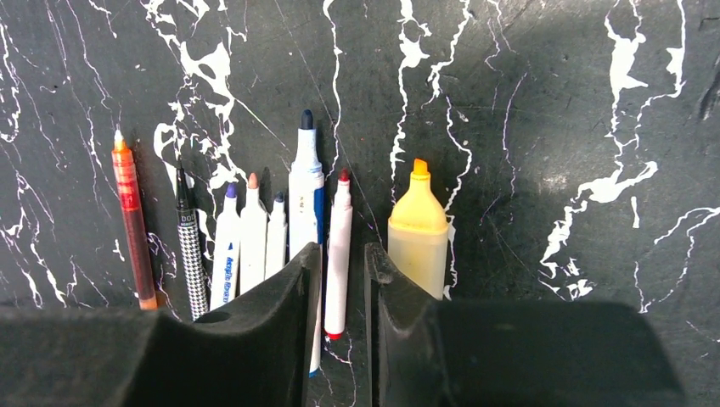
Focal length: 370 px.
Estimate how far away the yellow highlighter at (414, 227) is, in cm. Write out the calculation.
Real size ≈ 2.3 cm
Endpoints: (389, 226), (447, 230)
Size in the image = √((447 - 389)² + (230 - 226)²) = 58 px
Depth = focal length · real size / size in the image = 370 · 2.3 / 58 = 14.7 cm
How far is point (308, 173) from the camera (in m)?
0.152
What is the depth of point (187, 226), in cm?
19.5
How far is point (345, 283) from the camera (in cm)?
17.3
